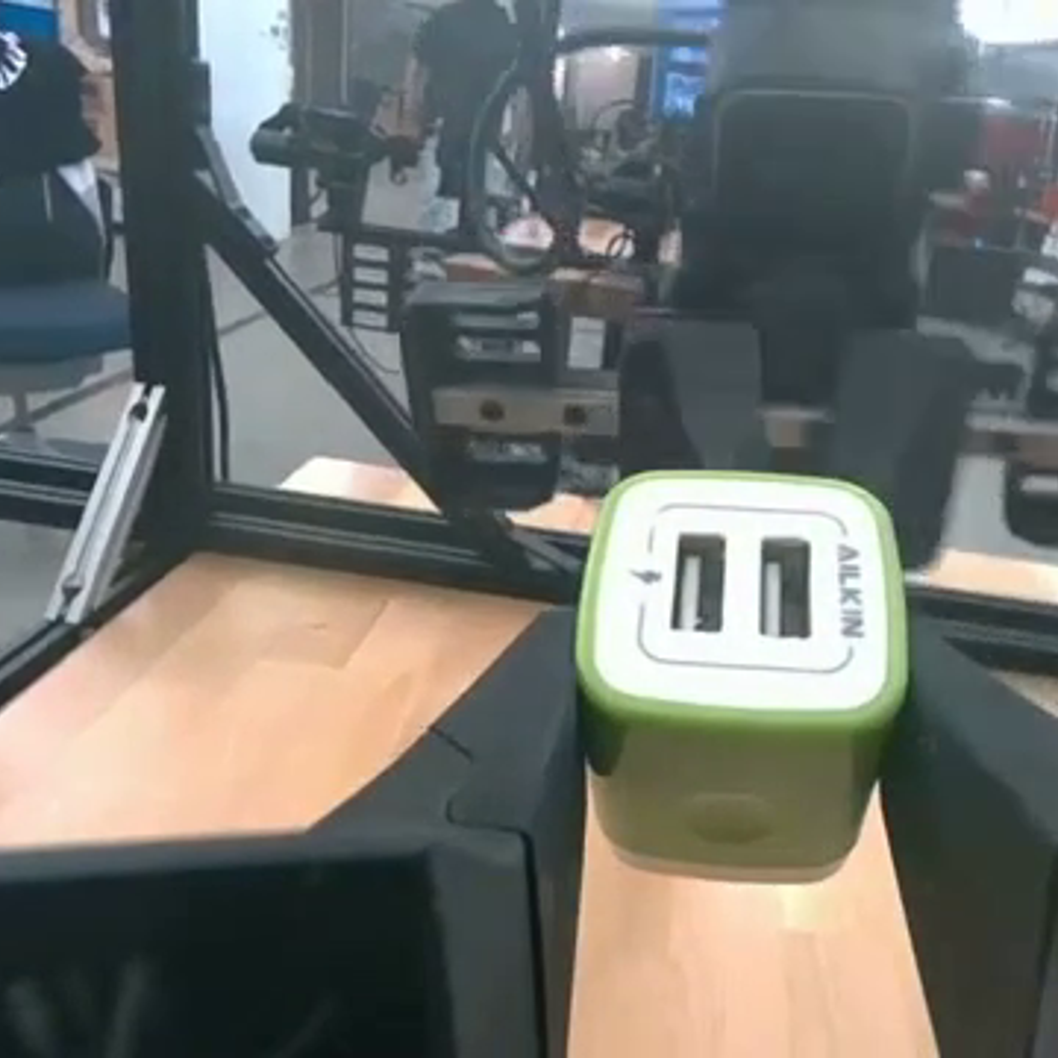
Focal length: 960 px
What's the biggest dimension of the green charger? [m] Digits only. Answer: 0.046
What's the grasp width for the green charger? [m] Digits only. Answer: 0.030
Find the depth of the green charger. [m] Digits only. Answer: 0.091
